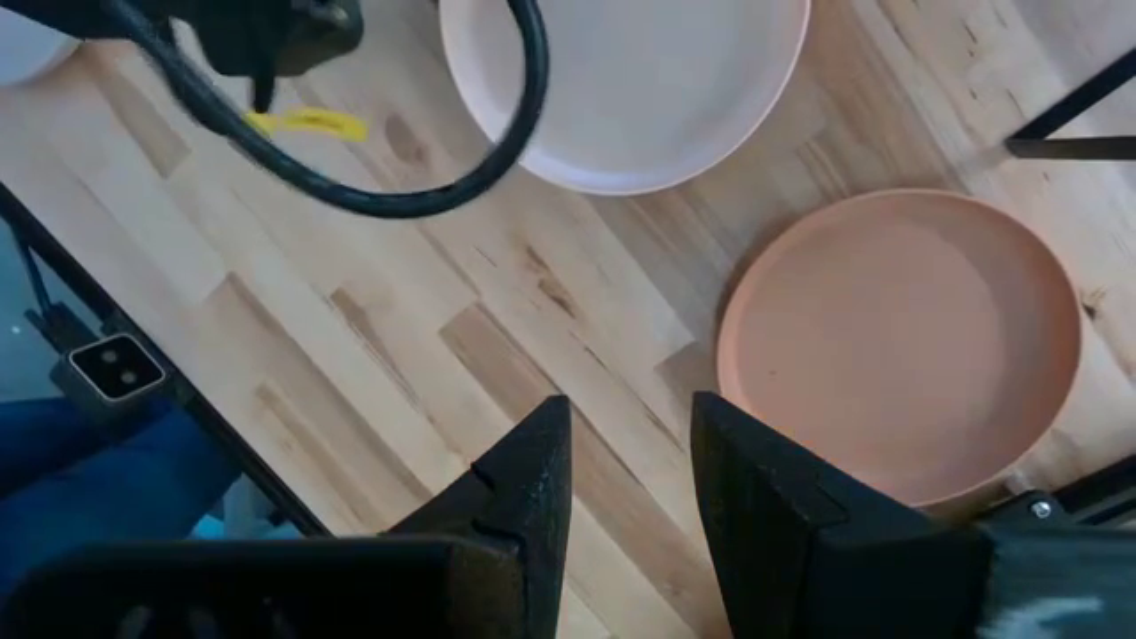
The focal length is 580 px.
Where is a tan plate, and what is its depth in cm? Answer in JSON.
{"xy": [900, 336], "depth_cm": 33.3}
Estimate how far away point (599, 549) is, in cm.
41.1
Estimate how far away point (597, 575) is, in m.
0.418
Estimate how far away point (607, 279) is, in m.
0.351
